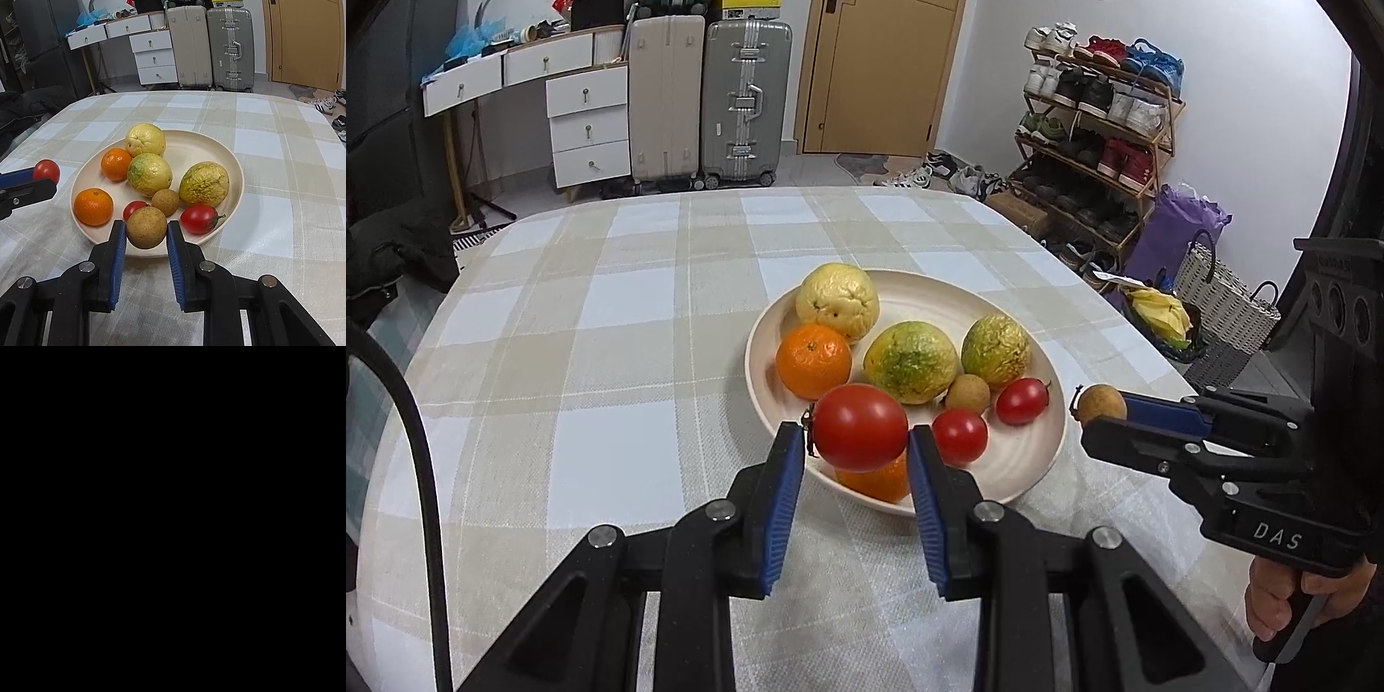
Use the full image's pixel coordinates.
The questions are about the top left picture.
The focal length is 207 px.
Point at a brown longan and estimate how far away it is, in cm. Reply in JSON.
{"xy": [146, 227], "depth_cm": 11.2}
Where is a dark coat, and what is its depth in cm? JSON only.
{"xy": [8, 122], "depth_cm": 66.0}
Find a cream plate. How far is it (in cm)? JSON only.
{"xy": [233, 160], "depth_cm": 22.3}
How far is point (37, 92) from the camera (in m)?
0.828
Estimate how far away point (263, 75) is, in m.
1.672
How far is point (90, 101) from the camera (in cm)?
56.2
